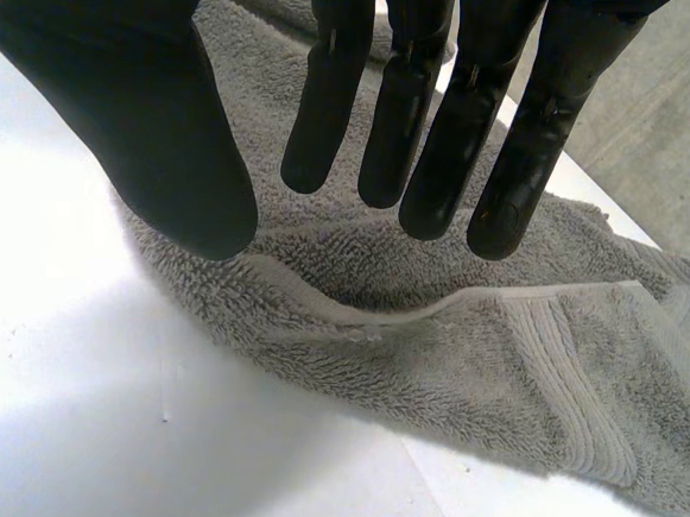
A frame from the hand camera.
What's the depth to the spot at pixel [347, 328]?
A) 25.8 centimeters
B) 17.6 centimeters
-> B)
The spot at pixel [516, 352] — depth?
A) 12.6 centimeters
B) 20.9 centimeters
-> B)
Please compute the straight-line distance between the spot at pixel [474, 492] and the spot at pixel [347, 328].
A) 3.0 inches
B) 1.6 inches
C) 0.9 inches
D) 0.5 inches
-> A)
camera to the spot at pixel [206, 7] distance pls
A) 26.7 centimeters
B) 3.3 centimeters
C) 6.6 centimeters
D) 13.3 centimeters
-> A)
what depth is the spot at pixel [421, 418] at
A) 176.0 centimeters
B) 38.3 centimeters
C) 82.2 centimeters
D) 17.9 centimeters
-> D)
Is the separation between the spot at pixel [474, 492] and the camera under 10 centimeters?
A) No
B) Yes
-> A)
